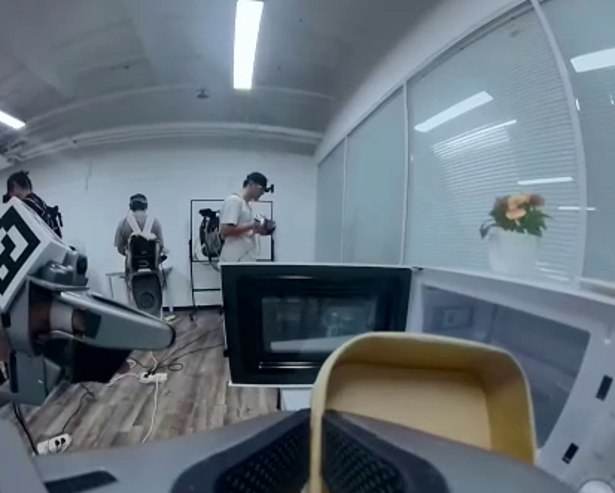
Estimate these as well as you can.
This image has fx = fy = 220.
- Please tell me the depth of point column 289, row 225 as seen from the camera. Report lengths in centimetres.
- 351.1 cm.
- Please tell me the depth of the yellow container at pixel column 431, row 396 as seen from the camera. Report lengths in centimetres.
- 12.6 cm.
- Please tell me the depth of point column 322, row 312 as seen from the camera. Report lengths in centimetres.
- 39.7 cm.
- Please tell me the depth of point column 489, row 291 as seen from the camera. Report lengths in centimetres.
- 23.2 cm.
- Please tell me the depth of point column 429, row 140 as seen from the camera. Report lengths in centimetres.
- 135.4 cm.
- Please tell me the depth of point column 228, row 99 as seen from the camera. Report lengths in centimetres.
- 290.0 cm.
